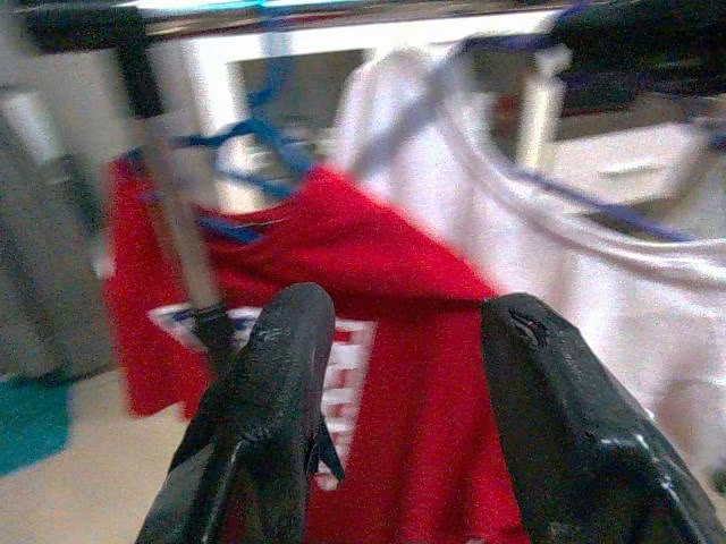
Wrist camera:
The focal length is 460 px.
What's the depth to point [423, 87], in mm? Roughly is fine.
306 millimeters
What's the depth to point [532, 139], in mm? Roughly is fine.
931 millimeters
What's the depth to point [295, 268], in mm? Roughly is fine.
252 millimeters
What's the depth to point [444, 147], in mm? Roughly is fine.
308 millimeters
